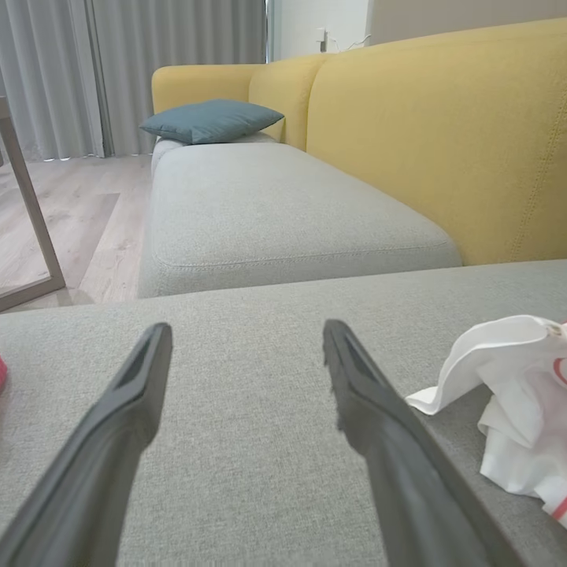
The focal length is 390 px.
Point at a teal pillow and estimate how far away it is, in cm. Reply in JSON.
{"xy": [215, 120], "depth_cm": 160.3}
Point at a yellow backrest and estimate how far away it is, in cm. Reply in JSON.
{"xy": [519, 124], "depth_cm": 58.7}
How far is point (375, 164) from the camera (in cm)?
103.2
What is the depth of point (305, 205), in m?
0.736
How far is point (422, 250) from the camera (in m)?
0.658
